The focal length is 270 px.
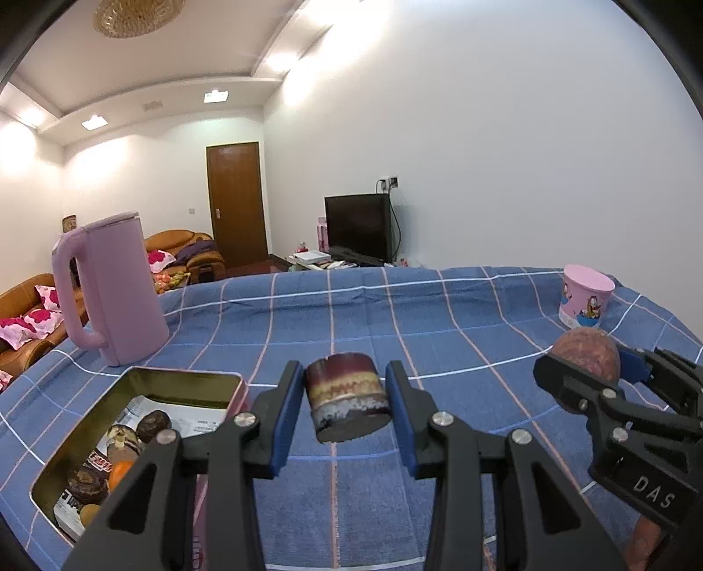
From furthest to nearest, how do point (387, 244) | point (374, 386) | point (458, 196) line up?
point (387, 244) → point (458, 196) → point (374, 386)

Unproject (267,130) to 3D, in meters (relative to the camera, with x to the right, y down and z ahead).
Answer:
(-1.227, -2.726, 3.558)

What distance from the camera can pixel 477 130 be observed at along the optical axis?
3.223ft

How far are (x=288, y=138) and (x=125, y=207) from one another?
2.680m

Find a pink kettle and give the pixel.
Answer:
[107, 289]

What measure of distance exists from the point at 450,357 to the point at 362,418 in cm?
23.6

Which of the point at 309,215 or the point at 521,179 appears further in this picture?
the point at 309,215

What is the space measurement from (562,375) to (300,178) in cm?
318.0

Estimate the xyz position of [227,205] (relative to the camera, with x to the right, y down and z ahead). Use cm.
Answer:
(-185.9, -150.7, 381.5)

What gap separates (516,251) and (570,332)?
114.6 cm

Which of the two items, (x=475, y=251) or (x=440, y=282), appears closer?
(x=440, y=282)

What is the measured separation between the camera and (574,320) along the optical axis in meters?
0.307

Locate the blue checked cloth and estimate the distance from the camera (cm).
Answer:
(374,316), 38.3 cm

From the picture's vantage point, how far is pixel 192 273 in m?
2.780

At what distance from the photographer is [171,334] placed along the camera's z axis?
0.386 m

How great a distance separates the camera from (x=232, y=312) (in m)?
0.401

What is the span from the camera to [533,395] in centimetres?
20.8

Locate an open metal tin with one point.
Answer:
(83, 444)

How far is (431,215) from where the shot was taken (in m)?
1.434

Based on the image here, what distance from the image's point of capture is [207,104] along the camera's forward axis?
9.541ft
